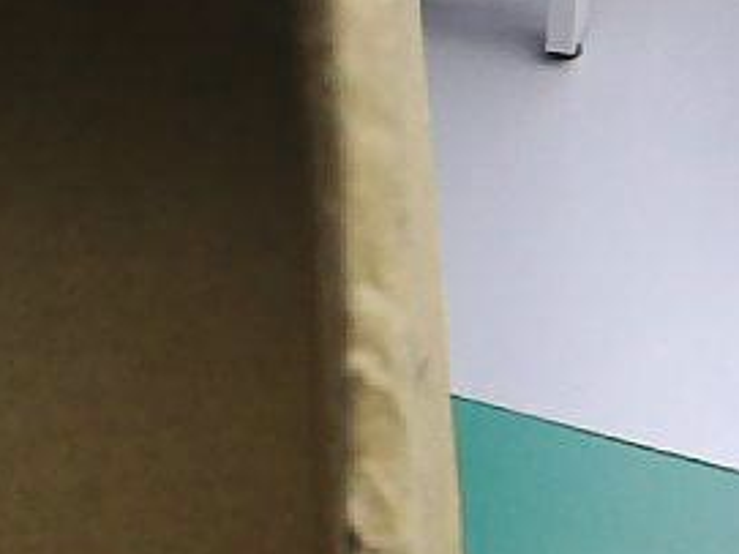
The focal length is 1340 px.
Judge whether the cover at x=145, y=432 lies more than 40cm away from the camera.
No.
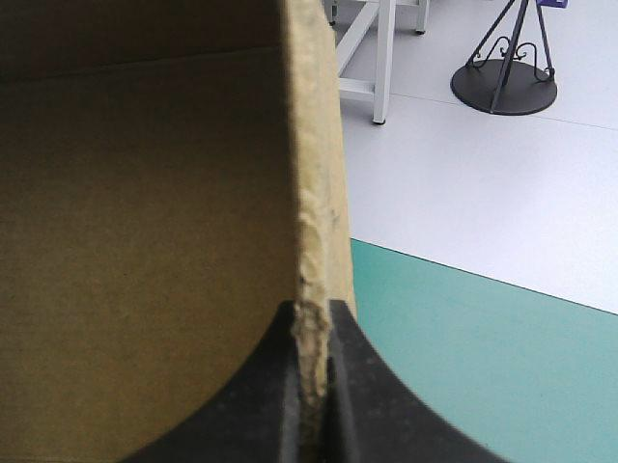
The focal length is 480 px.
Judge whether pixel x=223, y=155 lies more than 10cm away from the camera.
Yes.
